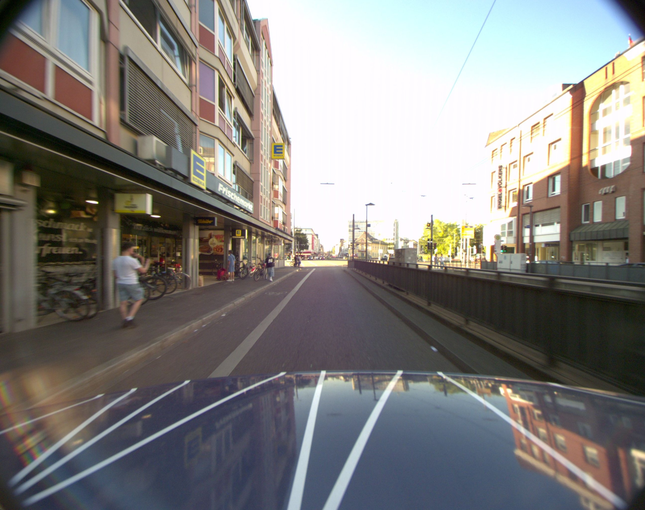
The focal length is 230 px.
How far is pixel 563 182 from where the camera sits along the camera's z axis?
2129 centimetres

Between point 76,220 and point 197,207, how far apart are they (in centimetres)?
398

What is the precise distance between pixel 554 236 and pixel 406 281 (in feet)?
84.5

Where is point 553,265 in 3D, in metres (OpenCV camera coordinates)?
(13.30, 0.46, 13.11)

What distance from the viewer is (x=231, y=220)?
10.5 metres

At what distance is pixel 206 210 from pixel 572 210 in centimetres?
3003

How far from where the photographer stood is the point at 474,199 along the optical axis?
14.3 meters

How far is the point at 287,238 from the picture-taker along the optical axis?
24837 millimetres

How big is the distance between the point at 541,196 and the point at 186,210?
31814 millimetres

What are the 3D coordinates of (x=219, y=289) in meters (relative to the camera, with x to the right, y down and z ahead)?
(-4.64, 1.44, 10.12)

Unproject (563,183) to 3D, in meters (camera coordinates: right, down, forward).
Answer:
(22.50, -6.88, 21.25)

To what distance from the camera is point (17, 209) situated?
3942 millimetres

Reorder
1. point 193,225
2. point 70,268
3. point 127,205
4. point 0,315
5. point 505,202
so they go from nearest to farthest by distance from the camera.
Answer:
point 0,315 < point 127,205 < point 70,268 < point 193,225 < point 505,202

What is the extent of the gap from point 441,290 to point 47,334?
25.3ft

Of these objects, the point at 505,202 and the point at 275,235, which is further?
the point at 505,202

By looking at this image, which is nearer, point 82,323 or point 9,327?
point 9,327

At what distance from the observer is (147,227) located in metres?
10.6

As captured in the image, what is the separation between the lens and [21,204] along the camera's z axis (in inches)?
156

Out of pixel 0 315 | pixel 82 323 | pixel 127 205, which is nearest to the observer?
pixel 0 315

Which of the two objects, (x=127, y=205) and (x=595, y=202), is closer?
(x=127, y=205)

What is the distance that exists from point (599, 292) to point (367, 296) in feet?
30.4

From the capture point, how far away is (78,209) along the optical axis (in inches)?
295

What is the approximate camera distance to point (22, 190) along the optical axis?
3.89m
